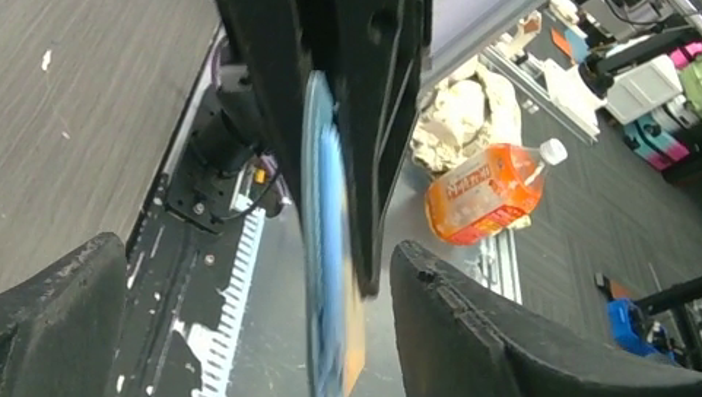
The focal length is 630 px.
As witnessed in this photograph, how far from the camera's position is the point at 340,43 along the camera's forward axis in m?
0.174

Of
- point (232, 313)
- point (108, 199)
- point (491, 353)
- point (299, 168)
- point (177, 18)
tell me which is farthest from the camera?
point (177, 18)

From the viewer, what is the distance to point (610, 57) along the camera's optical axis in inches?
56.82

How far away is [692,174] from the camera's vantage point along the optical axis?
14.985 ft

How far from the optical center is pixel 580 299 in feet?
10.087

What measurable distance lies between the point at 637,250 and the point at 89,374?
4.118 meters

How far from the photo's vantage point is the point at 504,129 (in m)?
1.040

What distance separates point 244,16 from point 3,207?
1.393 ft

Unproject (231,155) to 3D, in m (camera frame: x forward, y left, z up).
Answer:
(0.660, 0.128, 0.046)

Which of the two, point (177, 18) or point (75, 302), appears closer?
point (75, 302)

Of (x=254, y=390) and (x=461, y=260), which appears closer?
(x=254, y=390)

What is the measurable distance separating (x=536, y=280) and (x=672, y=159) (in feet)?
7.368

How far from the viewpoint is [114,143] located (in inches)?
24.03

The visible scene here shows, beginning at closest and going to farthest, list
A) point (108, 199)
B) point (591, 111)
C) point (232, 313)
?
point (108, 199), point (232, 313), point (591, 111)

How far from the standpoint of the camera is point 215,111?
71.2 centimetres

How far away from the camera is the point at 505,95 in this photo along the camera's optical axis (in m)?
1.082

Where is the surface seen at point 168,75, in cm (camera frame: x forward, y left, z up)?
(71.2, 21.4, 14.4)

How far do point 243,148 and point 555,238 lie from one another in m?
2.814

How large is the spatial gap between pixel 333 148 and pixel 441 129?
835mm

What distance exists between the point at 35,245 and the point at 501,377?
1.670ft

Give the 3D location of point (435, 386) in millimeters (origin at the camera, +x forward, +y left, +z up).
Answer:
(113, -14, -32)

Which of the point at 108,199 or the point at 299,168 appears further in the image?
the point at 108,199

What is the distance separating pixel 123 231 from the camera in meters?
0.571
